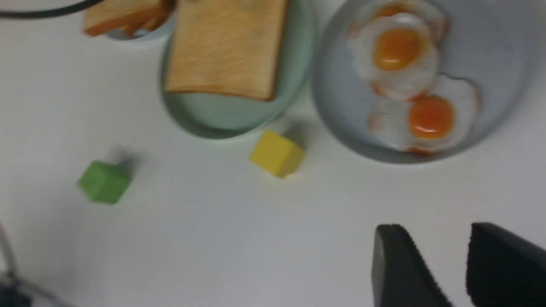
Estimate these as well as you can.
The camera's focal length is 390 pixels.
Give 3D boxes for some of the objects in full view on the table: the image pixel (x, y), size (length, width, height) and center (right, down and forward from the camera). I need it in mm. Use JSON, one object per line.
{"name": "yellow cube", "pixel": [274, 153], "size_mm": [36, 34, 36], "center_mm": [8, 3, 366]}
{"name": "green cube", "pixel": [102, 182], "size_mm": [41, 36, 35], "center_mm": [-187, 33, 448]}

